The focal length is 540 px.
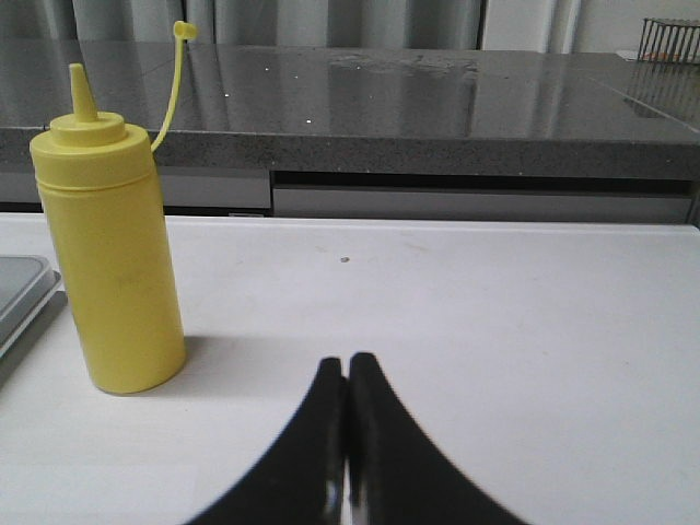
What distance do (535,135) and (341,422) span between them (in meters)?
0.53

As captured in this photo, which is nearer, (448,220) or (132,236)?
(132,236)

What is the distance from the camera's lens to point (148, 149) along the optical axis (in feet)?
1.01

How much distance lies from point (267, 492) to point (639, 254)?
0.55 metres

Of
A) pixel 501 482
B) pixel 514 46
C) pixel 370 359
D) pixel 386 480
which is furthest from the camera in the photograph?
pixel 514 46

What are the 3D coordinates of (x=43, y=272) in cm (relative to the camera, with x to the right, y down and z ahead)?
(-23.3, 1.8, 41.6)

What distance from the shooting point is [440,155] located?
547 millimetres

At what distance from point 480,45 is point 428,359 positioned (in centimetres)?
88.4

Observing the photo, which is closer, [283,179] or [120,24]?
[283,179]

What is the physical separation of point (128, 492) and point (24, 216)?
0.41 metres

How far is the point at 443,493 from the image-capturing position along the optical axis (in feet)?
0.22

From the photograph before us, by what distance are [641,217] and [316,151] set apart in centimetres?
36.0

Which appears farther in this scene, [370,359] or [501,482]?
[501,482]

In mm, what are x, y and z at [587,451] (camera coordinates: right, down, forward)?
(140, 117, 316)

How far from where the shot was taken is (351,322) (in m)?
0.43

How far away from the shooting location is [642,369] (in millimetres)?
380

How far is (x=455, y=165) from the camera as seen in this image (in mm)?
552

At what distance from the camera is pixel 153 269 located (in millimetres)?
333

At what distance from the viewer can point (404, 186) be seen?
60.0cm

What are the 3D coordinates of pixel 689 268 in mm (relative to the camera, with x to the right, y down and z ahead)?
(320, 17, 507)

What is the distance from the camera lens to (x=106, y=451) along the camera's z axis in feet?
1.02

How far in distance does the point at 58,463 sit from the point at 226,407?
0.314 feet

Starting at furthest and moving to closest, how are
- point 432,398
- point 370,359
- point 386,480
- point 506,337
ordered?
point 506,337, point 432,398, point 370,359, point 386,480
